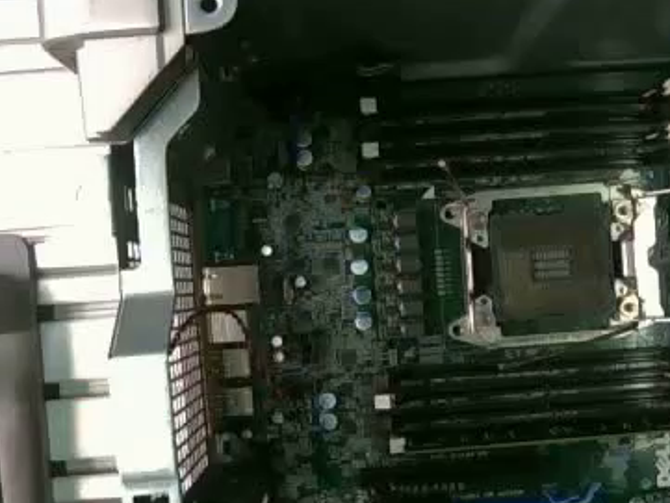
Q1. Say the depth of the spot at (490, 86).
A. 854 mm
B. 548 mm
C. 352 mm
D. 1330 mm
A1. C

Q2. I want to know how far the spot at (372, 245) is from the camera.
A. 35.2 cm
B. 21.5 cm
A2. A

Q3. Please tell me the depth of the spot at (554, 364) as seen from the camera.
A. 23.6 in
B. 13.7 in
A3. B

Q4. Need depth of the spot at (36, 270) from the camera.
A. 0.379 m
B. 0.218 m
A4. A

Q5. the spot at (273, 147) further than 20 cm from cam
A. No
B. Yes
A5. B

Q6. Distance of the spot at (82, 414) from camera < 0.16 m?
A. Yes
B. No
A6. B

